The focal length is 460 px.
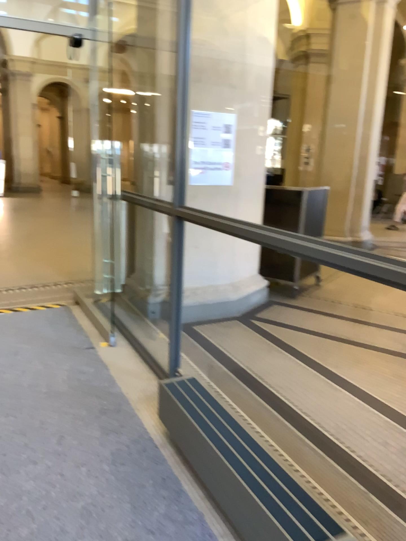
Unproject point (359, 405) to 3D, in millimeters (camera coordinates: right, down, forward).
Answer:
(958, 843, 2807)

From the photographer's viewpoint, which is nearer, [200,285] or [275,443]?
[275,443]

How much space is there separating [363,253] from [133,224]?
3.05m

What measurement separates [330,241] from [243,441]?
2.93 ft

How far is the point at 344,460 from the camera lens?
227cm

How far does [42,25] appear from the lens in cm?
381

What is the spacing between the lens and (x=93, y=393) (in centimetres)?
277

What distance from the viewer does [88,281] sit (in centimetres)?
498

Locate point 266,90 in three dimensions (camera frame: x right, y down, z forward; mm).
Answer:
(567, -1615, 4133)

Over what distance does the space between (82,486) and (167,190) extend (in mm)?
2292

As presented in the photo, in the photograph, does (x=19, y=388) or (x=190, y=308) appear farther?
(x=190, y=308)

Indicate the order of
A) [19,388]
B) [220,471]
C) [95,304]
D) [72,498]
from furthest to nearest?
1. [95,304]
2. [19,388]
3. [72,498]
4. [220,471]

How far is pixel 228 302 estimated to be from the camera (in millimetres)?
4316

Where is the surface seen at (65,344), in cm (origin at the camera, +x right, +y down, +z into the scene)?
(-106, 58, 348)

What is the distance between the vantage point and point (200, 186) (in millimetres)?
3979

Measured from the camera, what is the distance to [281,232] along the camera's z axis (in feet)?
5.64

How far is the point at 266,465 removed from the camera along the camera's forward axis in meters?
1.72

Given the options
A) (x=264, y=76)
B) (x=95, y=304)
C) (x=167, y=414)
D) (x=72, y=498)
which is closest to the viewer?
(x=72, y=498)

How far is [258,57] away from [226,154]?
900mm

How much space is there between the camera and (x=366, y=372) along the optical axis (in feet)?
10.8

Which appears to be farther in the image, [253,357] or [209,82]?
[209,82]

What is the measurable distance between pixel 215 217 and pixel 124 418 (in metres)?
1.24

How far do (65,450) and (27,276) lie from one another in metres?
3.09
